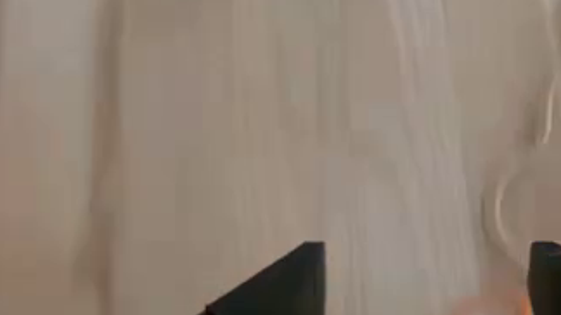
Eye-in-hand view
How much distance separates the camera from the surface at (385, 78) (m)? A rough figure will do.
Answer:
0.23 meters
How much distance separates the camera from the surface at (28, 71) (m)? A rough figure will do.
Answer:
0.24 meters
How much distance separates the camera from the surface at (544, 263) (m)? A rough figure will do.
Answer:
0.09 meters
